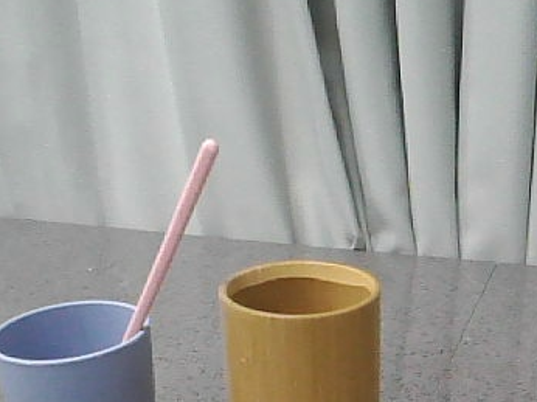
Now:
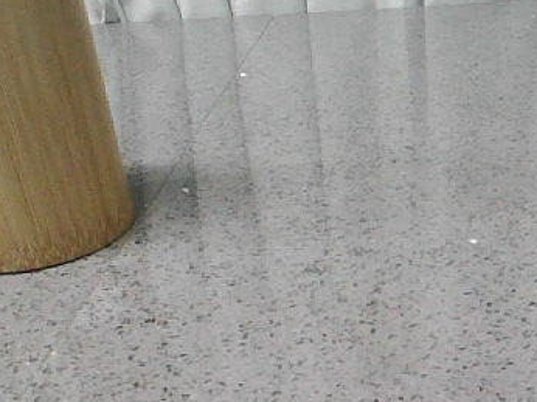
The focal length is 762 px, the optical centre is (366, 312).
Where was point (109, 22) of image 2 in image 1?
[357, 249]
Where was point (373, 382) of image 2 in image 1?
out of view
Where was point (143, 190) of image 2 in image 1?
out of view
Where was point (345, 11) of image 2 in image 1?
out of view
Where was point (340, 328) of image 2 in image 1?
out of view
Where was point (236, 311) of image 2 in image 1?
out of view
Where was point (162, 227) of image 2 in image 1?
out of view
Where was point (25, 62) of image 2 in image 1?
out of view
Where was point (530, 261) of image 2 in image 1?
out of view
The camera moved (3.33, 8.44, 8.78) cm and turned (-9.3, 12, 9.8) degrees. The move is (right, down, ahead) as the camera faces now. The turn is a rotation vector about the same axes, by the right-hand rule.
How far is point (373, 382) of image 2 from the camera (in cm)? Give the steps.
Match in image 1: out of view, so can't triangulate
Depth by eye ~ 23.6 cm
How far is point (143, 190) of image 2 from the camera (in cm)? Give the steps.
Match in image 1: out of view, so can't triangulate
Depth by eye ~ 37.7 cm
